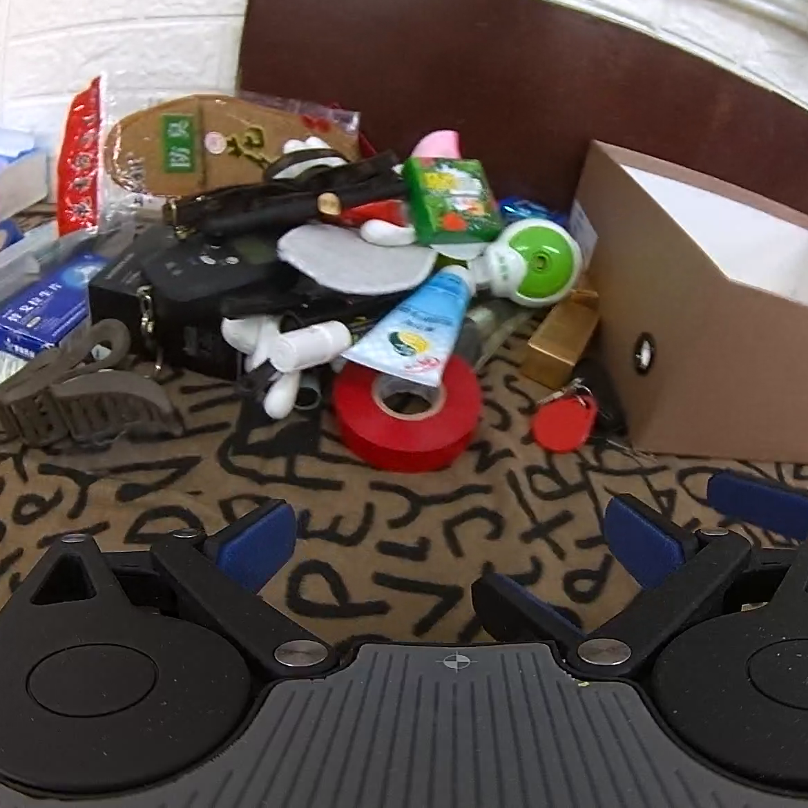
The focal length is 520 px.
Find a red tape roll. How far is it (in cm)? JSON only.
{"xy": [391, 441], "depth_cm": 23.6}
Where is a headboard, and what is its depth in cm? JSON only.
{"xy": [422, 52], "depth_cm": 38.5}
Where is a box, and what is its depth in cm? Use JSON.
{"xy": [751, 335], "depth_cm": 23.6}
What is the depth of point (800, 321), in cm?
22.7
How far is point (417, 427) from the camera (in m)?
0.244
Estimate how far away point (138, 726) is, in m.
0.041
